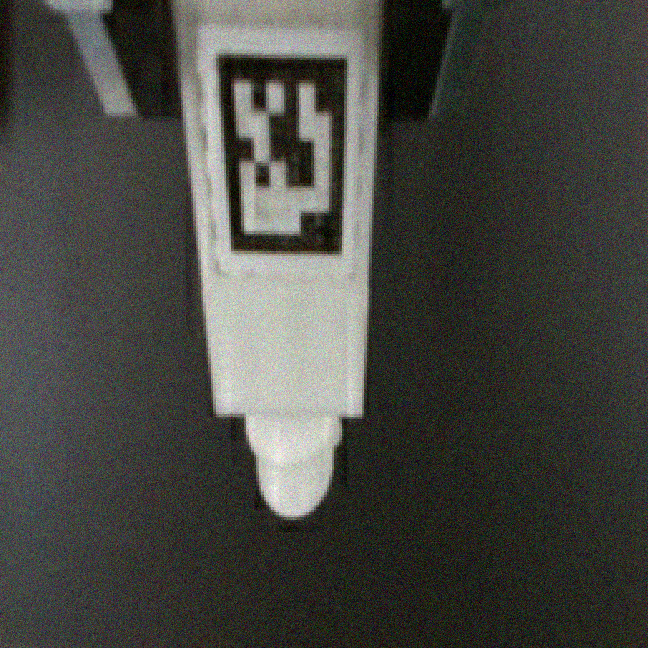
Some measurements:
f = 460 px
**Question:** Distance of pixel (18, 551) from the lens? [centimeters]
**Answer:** 21.4

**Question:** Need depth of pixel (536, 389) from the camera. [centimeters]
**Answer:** 21.3

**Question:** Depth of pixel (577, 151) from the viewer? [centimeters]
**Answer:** 20.3

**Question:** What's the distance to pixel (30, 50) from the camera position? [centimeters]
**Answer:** 19.4

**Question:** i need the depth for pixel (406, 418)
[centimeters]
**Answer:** 21.4

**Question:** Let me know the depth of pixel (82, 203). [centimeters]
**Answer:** 20.1

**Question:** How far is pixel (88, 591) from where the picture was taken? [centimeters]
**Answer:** 21.7

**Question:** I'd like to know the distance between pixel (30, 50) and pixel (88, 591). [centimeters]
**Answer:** 13.9

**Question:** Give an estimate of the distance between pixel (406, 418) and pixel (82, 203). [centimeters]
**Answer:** 15.5

